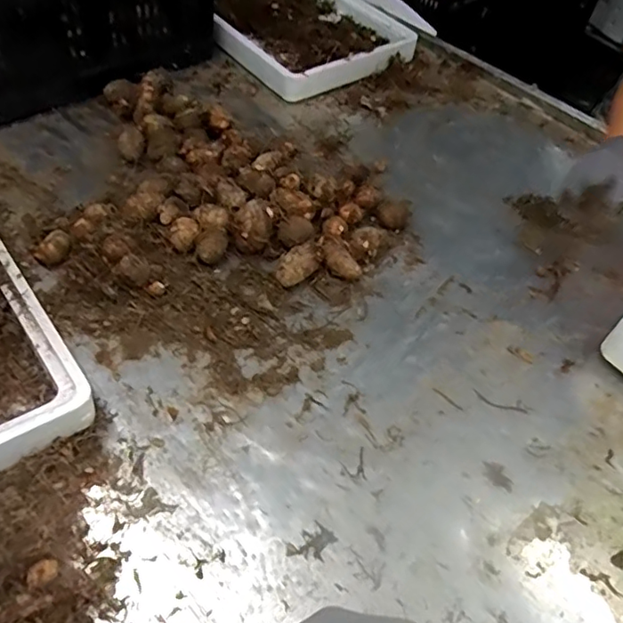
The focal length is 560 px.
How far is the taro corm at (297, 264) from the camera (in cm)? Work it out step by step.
Edges: (276, 279), (318, 251)
True size ≈ 6.2 cm
Apparent size = sqrt((318 - 276)^2 + (279 - 251)^2) = 50 px
Distance = focal length * true size / apparent size = 560 * 6.2 / 50 = 69.4 cm
